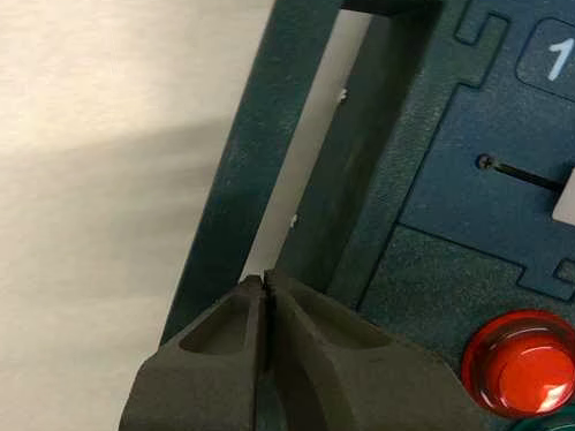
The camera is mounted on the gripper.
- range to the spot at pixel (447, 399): 7.6 centimeters.
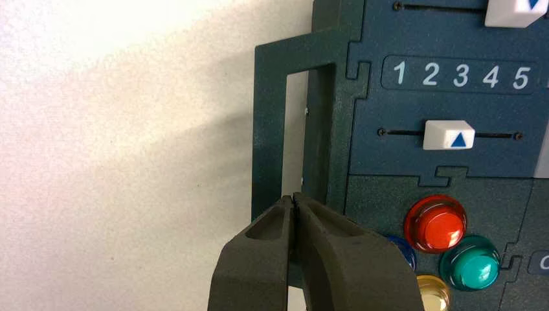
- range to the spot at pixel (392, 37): 12.7 centimeters.
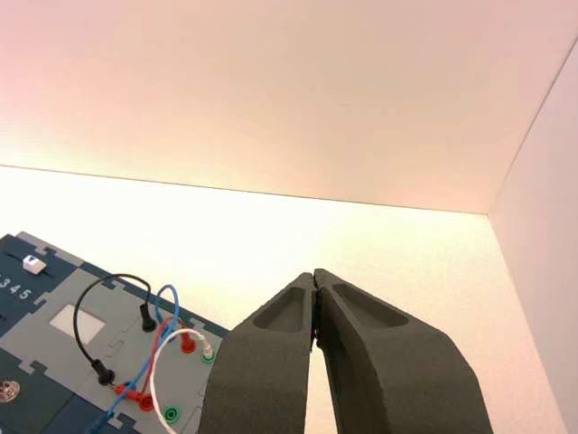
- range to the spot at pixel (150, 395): 31.9 centimeters.
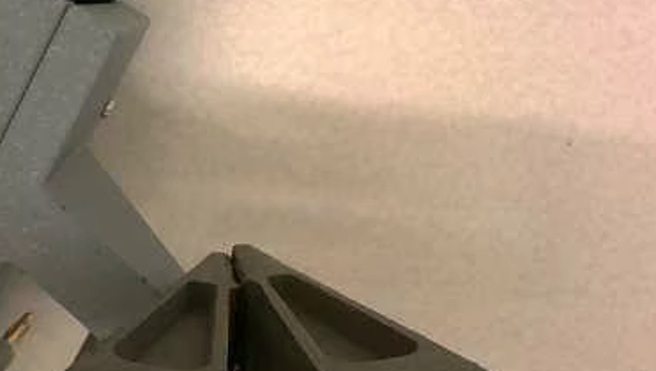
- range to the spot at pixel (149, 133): 21.1 centimeters.
